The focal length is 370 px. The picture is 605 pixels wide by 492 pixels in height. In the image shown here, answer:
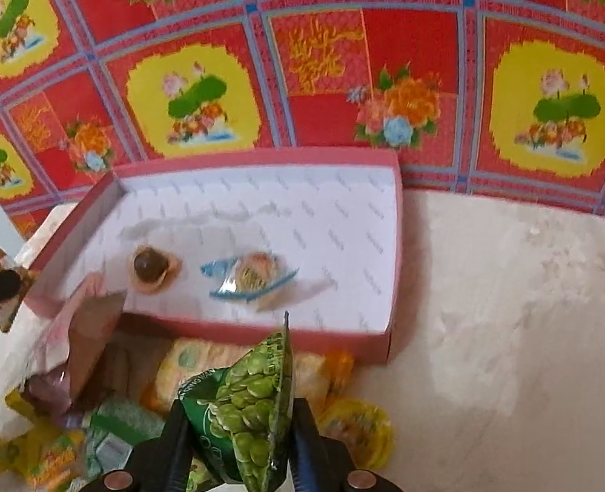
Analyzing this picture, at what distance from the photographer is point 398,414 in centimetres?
16.7

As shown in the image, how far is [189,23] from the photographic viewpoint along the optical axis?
0.238 metres

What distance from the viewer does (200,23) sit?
0.238m

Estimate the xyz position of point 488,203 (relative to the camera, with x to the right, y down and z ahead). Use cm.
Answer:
(15.3, -4.0, 27.9)

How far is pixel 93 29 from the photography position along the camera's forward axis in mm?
240

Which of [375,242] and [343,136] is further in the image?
[343,136]

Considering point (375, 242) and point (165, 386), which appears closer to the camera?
point (165, 386)

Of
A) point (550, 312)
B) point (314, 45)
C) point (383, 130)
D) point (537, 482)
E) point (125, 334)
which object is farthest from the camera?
point (383, 130)

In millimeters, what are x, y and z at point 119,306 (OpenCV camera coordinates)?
(-94, 29, 173)

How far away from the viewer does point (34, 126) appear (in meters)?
0.309

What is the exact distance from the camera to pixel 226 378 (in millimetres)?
108

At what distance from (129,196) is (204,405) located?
31.4cm

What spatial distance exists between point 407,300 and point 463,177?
13.7 cm

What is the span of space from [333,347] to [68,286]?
0.232 meters

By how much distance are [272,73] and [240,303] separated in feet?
0.570

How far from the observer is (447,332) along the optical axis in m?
0.199

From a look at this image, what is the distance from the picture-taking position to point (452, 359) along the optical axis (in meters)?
0.186

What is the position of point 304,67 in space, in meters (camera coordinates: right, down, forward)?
(0.006, -0.134, 0.256)

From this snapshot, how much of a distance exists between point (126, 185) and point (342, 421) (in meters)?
0.320

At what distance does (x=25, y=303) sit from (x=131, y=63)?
22.0 cm

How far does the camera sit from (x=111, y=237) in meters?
0.307

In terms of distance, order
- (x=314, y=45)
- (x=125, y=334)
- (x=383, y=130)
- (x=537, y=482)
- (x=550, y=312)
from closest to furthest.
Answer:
(x=537, y=482) < (x=550, y=312) < (x=125, y=334) < (x=314, y=45) < (x=383, y=130)

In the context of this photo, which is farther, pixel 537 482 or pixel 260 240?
pixel 260 240
